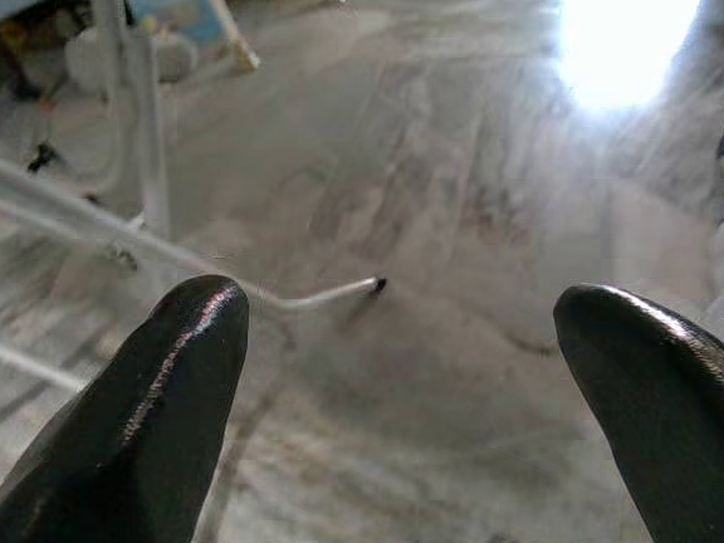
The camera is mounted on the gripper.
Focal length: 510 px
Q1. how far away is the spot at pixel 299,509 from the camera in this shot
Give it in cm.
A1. 72cm

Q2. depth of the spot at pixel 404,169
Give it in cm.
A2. 118cm

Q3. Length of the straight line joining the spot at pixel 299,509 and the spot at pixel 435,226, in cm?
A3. 60cm

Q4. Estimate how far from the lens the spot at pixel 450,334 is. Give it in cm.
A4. 89cm

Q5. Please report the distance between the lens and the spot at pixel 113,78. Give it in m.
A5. 0.50m

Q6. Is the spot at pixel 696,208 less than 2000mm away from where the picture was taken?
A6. yes

